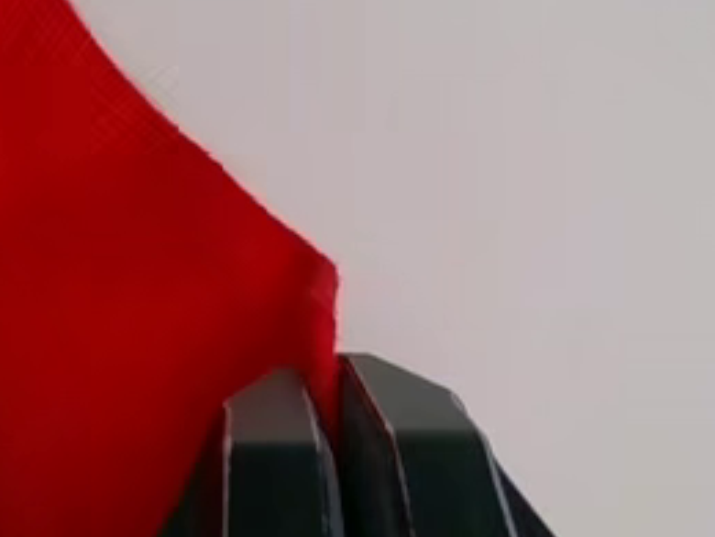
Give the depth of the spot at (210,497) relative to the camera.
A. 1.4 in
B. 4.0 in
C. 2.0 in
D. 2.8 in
D
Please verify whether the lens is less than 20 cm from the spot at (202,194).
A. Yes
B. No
A
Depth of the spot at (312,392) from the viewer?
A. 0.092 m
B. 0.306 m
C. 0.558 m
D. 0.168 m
A
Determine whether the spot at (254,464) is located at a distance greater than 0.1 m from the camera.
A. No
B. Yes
A
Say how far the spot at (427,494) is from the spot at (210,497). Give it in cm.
1.4 cm
